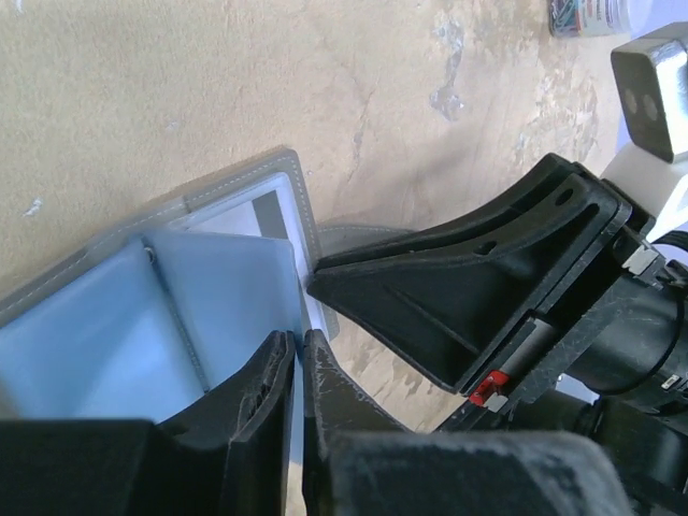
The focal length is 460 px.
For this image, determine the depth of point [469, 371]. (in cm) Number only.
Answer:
19.6
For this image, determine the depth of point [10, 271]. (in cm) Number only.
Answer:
13.9
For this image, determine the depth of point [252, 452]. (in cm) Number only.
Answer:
6.5
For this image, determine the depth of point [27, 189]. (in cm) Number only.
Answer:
13.9
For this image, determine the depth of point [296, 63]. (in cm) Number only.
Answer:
20.2
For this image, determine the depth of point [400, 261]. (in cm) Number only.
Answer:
19.6
